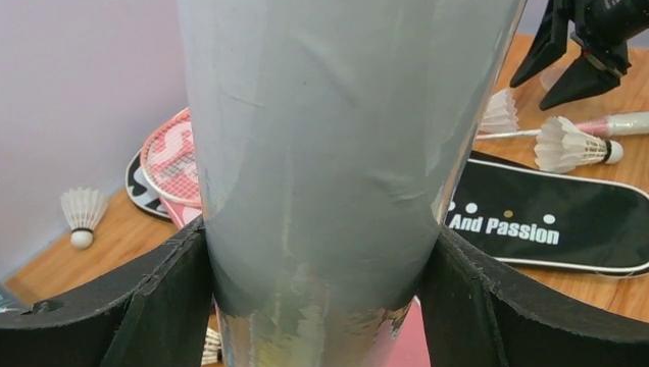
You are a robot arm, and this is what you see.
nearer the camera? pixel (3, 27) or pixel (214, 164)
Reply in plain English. Of pixel (3, 27) and pixel (214, 164), the shallower in depth is pixel (214, 164).
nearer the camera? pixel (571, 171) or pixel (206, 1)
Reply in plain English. Of pixel (571, 171) and pixel (206, 1), the shallower in depth is pixel (206, 1).
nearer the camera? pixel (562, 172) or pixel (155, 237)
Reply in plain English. Of pixel (562, 172) and pixel (155, 237), the shallower in depth is pixel (562, 172).
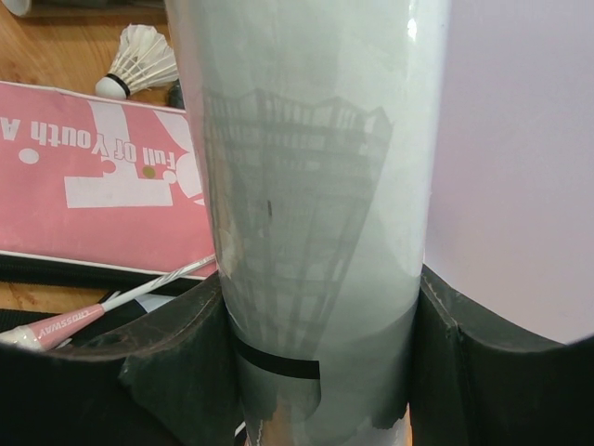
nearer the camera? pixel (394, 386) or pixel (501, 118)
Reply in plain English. Of pixel (394, 386) and pixel (501, 118), the shallower in depth is pixel (394, 386).
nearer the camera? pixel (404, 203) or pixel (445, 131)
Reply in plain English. Of pixel (404, 203) and pixel (445, 131), the shallower in depth is pixel (404, 203).
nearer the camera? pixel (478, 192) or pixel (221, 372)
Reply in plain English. Of pixel (478, 192) and pixel (221, 372), the shallower in depth is pixel (221, 372).
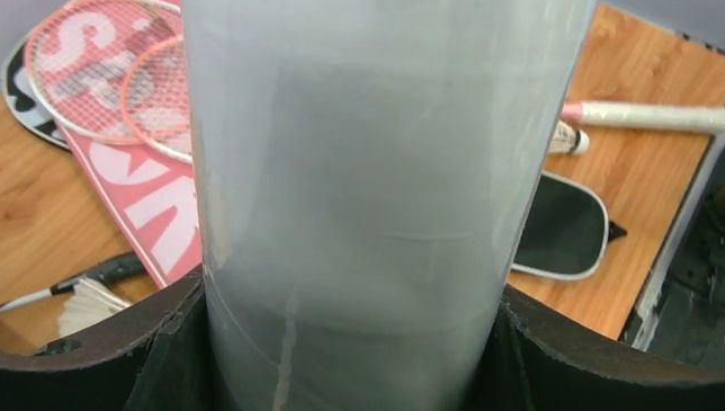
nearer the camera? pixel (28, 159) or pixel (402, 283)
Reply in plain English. Of pixel (28, 159) and pixel (402, 283), the shallower in depth is pixel (402, 283).
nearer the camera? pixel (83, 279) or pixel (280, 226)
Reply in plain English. Of pixel (83, 279) and pixel (280, 226), the shallower in depth is pixel (280, 226).
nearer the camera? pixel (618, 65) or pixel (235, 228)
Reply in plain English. Of pixel (618, 65) and pixel (235, 228), the shallower in depth is pixel (235, 228).
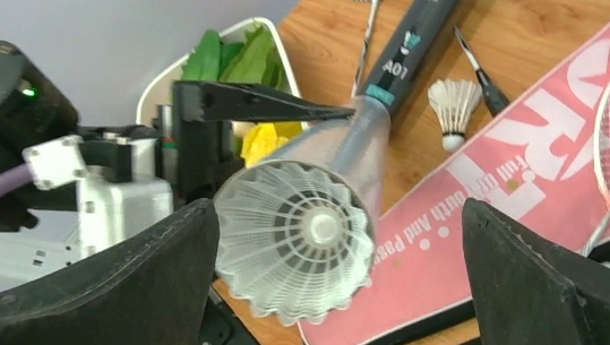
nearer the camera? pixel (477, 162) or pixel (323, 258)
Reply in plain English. Of pixel (477, 162) and pixel (323, 258), the shallower in depth is pixel (323, 258).
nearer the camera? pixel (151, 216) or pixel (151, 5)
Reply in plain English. Of pixel (151, 216) and pixel (151, 5), the shallower in depth is pixel (151, 216).
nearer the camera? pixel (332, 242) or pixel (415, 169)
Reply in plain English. Of pixel (332, 242) and pixel (415, 169), the shallower in depth is pixel (332, 242).
